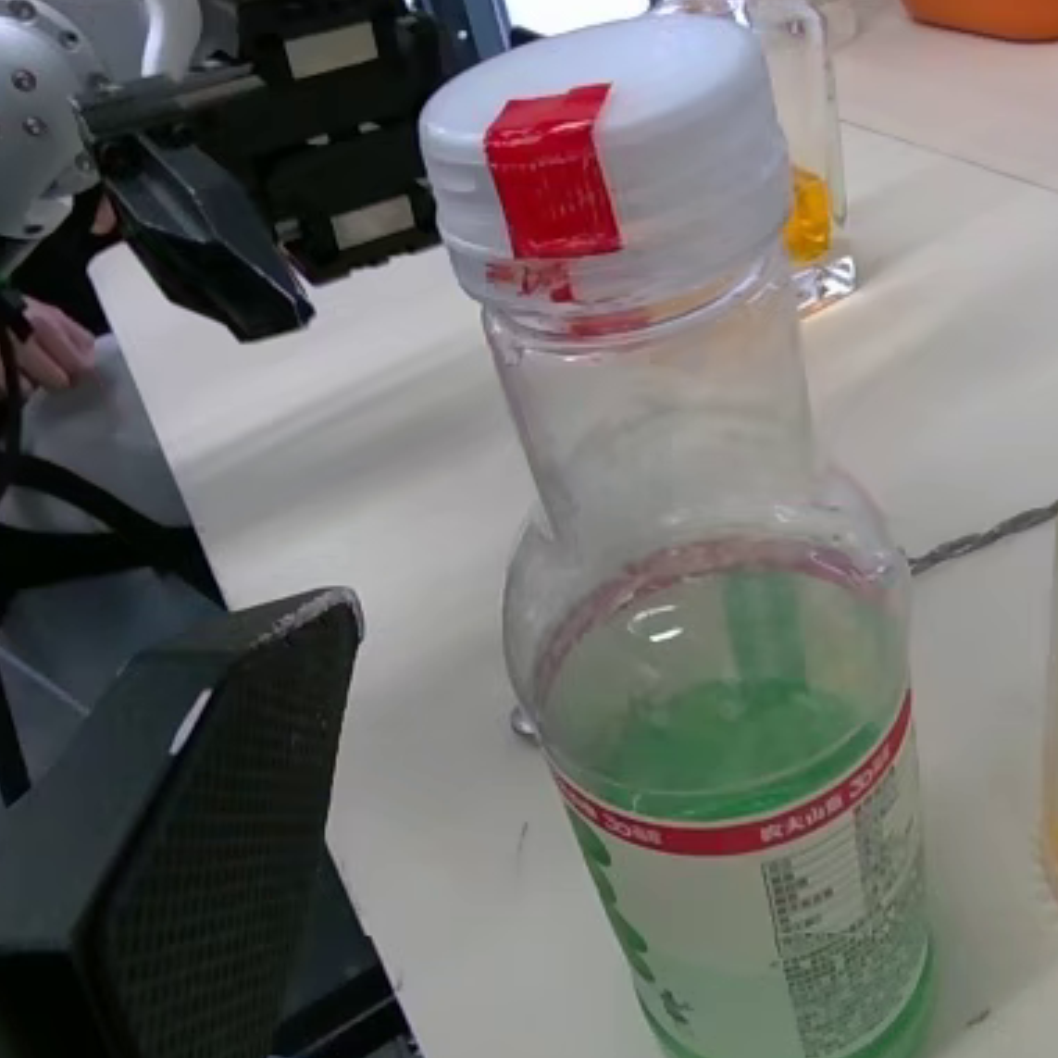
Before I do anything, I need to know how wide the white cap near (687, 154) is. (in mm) 36mm
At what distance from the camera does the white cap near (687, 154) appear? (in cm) 10.7cm
